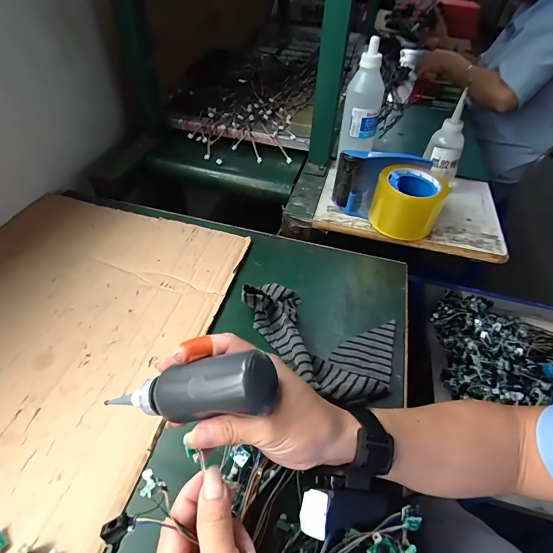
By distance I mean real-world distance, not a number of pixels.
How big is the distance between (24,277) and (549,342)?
0.90 metres

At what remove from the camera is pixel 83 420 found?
35.7 cm

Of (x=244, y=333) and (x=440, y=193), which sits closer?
(x=244, y=333)

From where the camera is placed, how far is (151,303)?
46.4 cm

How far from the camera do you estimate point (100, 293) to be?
18.53 inches

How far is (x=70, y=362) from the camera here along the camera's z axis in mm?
401

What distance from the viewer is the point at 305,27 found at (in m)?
1.47

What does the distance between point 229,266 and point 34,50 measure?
1.409 feet

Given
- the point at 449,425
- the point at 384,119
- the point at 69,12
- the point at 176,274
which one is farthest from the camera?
the point at 384,119

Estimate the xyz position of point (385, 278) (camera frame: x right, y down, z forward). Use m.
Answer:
(0.164, 0.003, 0.535)

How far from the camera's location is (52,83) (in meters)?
0.56

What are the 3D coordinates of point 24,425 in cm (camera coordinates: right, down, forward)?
(-24.7, 14.6, 35.0)

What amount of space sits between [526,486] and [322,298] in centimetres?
28.8

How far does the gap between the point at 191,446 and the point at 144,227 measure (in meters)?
0.40

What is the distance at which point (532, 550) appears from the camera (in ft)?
1.34

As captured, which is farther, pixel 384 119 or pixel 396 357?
pixel 384 119

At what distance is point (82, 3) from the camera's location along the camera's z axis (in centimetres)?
58.3

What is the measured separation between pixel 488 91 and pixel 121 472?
3.701 feet

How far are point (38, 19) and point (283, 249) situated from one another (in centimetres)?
49.4

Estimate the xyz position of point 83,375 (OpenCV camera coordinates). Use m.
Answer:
(-0.211, 0.108, 0.390)

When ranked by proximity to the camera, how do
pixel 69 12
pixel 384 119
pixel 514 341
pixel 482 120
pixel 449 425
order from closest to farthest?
pixel 449 425 < pixel 69 12 < pixel 514 341 < pixel 384 119 < pixel 482 120

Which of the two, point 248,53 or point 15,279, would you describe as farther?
point 248,53

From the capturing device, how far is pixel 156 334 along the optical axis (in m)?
0.43
